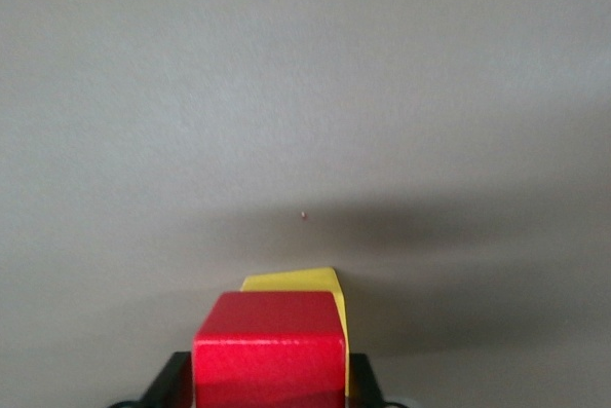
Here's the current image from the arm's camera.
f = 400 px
Give me the fingertip distance to the red block.
(a) 38 millimeters
(b) 58 millimeters
Answer: (a) 38 millimeters
